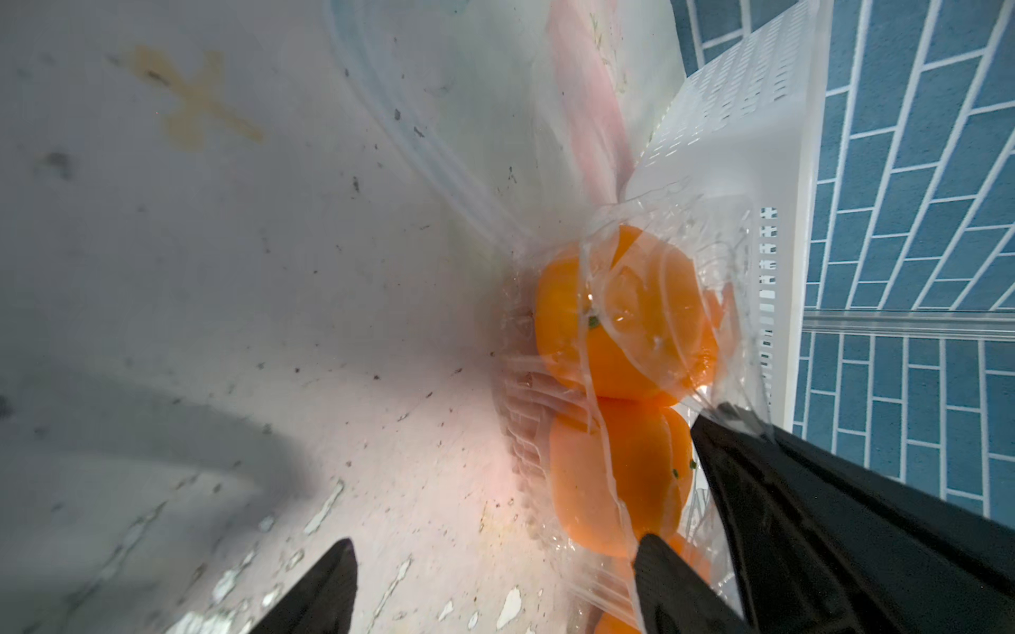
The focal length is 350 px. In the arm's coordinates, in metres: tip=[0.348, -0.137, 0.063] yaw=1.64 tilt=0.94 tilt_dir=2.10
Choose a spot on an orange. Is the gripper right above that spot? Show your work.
Orange: pixel (664, 478)
Going straight down, the gripper lands at: (383, 477)
Gap right in the image ≈ 0.077 m
Gap up in the image ≈ -0.006 m
Image right, in the arm's axes = (cos(yaw), sin(yaw)) = (cos(1.64), sin(1.64)) = (-0.069, 0.998)
Image up, in the arm's axes = (-sin(yaw), cos(yaw)) = (-0.998, -0.069)
Move = gap right * image right + gap up * image up = 0.077 * (-0.069, 0.998) + (-0.006) * (-0.998, -0.069) = (0.001, 0.077) m
Target = tip + move = (0.348, -0.137) + (0.001, 0.077) = (0.349, -0.060) m
Length of the move = sqrt(0.001^2 + 0.077^2) = 0.077 m
Lined up (within 0.02 m)? 0.077 >= 0.02, so no
